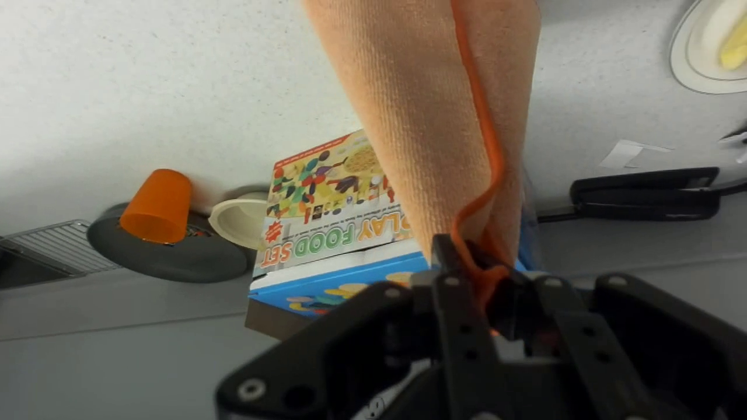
To place the orange cup at the towel located at (387,38), the robot would have to move it horizontally to the right in the image.
Considering only the image's vertical axis, the way the orange cup lies from the towel located at (387,38) is down.
Against the towel located at (387,38), in depth from the camera, the orange cup is farther.
